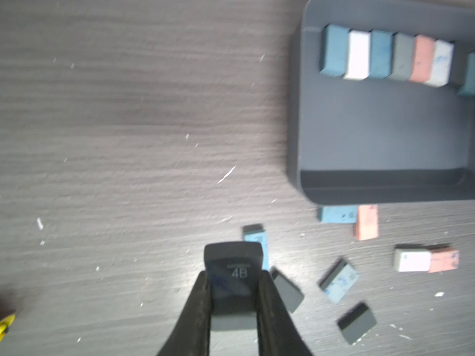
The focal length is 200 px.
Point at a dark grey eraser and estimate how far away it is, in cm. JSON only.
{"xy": [359, 320], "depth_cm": 24.5}
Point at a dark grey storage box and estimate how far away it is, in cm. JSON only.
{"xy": [388, 141], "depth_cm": 24.2}
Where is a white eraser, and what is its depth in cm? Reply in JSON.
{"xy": [359, 37], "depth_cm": 21.6}
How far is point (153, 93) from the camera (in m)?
0.199
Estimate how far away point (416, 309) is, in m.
0.268
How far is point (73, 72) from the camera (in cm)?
18.6
